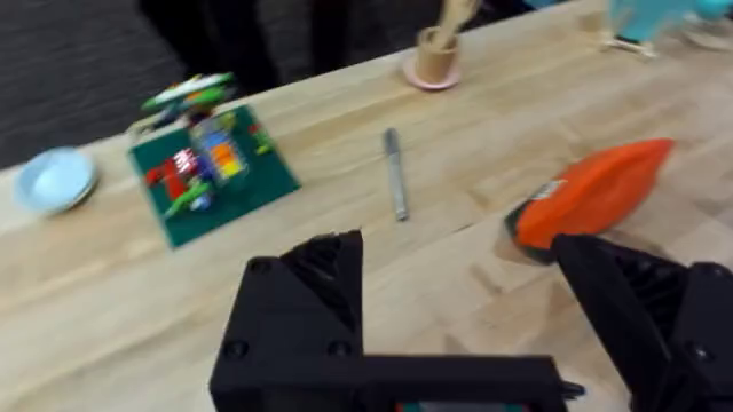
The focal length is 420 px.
the orange fabric at (604, 184) grasp width: 8.0 cm
front-most of the grey pen at (391, 135), the orange fabric at (604, 184): the orange fabric
the orange fabric at (604, 184) length: 19.3 cm
